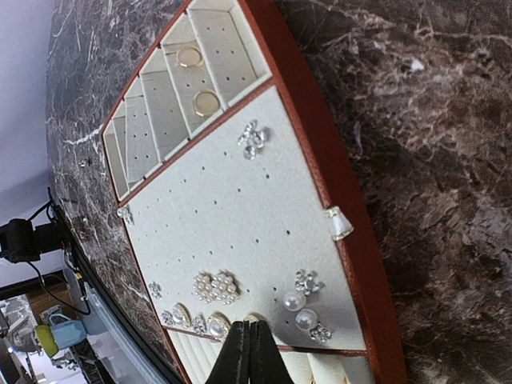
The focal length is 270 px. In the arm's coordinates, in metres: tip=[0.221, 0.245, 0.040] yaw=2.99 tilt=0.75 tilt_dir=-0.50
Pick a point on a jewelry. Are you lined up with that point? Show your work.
Jewelry: pixel (189, 56)
Going straight down, the gripper lands at: (295, 296)
Gap right in the image ≈ -0.052 m
Gap up in the image ≈ 0.109 m
Image right, in the arm's axes = (cos(yaw), sin(yaw)) = (cos(2.99), sin(2.99)) = (-0.989, 0.151)
Image up, in the arm's axes = (-sin(yaw), cos(yaw)) = (-0.151, -0.989)
Move = gap right * image right + gap up * image up = -0.052 * (-0.989, 0.151) + 0.109 * (-0.151, -0.989) = (0.035, -0.116) m
Goal = tip + move = (0.221, 0.245) + (0.035, -0.116) = (0.256, 0.129) m
Distance to move = sqrt(0.035^2 + (-0.116)^2) = 0.121 m
Lined up (within 0.02 m)? 0.121 >= 0.02, so no
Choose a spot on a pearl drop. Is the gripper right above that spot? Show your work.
Pearl drop: pixel (294, 302)
Going straight down, the gripper lands at: (295, 296)
Gap right in the image ≈ 0.016 m
Gap up in the image ≈ 0.020 m (measured in the arm's xy plane; from this camera angle, the point appears below the landing spot)
Image right, in the arm's axes = (cos(yaw), sin(yaw)) = (cos(2.99), sin(2.99)) = (-0.989, 0.151)
Image up, in the arm's axes = (-sin(yaw), cos(yaw)) = (-0.151, -0.989)
Move = gap right * image right + gap up * image up = 0.016 * (-0.989, 0.151) + 0.020 * (-0.151, -0.989) = (-0.019, -0.017) m
Goal = tip + move = (0.221, 0.245) + (-0.019, -0.017) = (0.202, 0.228) m
Distance to move = sqrt((-0.019)^2 + (-0.017)^2) = 0.025 m
Lined up (within 0.02 m)? 0.025 >= 0.02, so no
